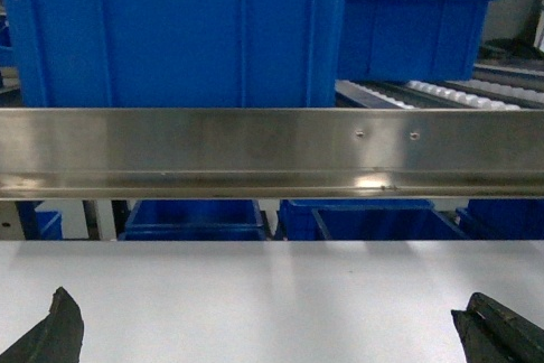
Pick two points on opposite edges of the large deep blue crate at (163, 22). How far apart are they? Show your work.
Physical size ~ 32.5 cm
Edges: (10, 22), (340, 22)
Size in pixels = 340 - 10 = 330 px
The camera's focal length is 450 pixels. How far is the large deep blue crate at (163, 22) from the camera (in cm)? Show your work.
Distance from the camera = focal length * physical size / size in pixels = 450 * 32.5 / 330 = 44.3 cm
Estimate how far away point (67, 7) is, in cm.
43.2
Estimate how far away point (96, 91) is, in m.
0.465
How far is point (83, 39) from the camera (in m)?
0.444
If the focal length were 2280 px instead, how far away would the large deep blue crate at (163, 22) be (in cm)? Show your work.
Distance from the camera = focal length * physical size / size in pixels = 2280 * 32.5 / 330 = 224.5 cm
